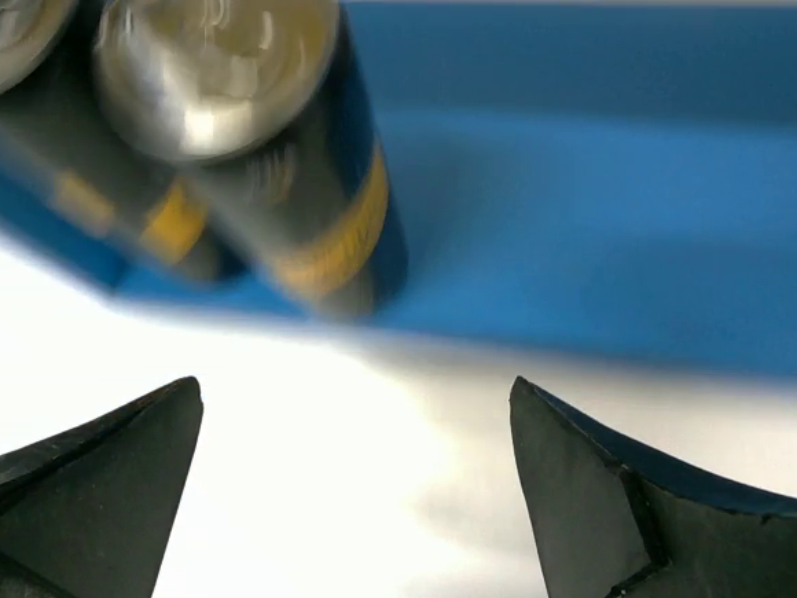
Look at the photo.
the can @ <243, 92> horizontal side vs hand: Left.
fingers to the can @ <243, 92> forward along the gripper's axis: 3.4 centimetres.
